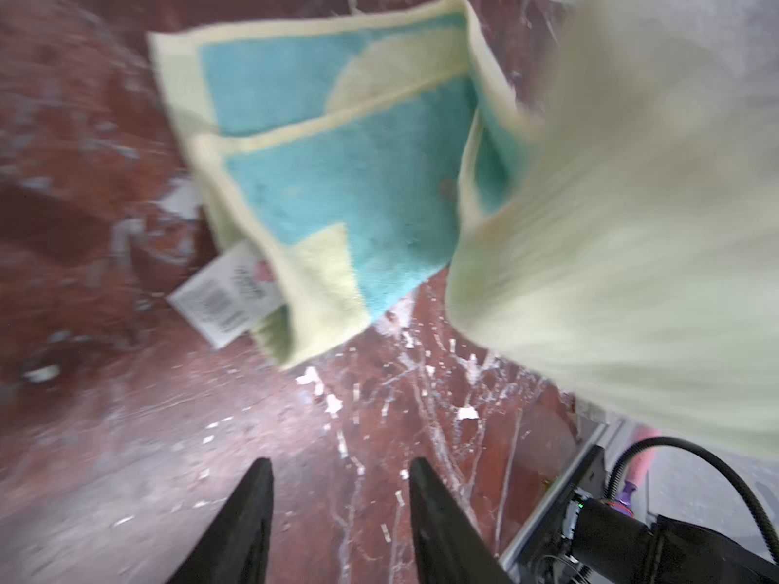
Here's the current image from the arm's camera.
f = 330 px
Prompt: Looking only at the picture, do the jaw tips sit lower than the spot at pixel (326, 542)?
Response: no

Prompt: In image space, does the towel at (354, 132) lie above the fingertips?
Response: yes

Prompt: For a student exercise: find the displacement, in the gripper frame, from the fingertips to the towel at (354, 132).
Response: 0.009 m to the right, then 0.080 m up, then 0.130 m forward

